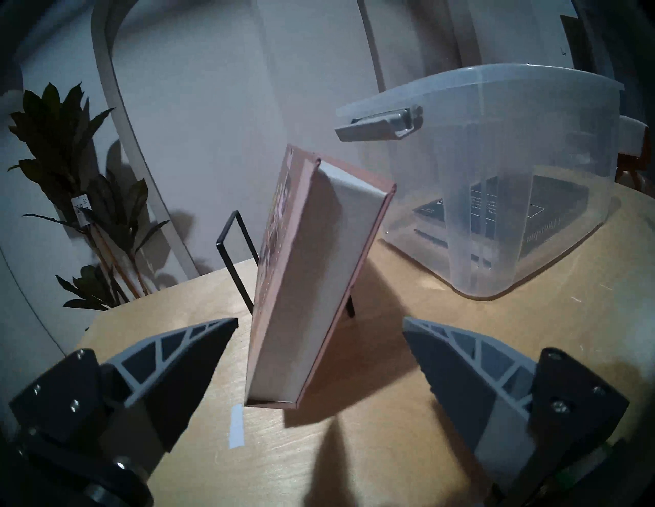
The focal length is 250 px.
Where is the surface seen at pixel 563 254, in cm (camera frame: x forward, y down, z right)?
(28.1, 0.3, 32.2)

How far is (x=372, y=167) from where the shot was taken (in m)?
0.344

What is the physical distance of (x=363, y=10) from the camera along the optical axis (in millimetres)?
1203

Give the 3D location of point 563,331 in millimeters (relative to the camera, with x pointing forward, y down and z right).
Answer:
(193, 76, 228)

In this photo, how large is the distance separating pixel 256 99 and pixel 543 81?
138.8cm

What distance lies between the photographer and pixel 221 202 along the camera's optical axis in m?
1.392

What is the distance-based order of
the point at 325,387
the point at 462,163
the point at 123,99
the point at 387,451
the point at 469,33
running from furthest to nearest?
the point at 469,33 → the point at 123,99 → the point at 325,387 → the point at 462,163 → the point at 387,451

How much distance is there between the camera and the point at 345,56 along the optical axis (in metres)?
1.127

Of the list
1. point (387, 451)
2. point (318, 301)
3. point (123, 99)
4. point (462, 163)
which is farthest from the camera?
point (123, 99)

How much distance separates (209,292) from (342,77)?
123.5 cm

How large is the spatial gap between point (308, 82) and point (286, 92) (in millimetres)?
117

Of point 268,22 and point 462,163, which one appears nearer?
point 462,163

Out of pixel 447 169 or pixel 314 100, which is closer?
pixel 447 169

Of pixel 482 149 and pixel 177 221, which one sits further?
pixel 177 221

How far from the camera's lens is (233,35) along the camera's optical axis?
1.086 meters

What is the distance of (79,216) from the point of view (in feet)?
2.809

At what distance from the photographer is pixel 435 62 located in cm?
142.3

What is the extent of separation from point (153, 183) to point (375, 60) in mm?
1444

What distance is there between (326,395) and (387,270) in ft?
0.657

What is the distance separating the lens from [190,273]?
4.427 feet

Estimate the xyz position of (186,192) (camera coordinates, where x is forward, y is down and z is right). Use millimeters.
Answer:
(1320, -329, -758)

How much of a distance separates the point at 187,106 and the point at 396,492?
1.561 m

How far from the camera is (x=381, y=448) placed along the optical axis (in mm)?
165
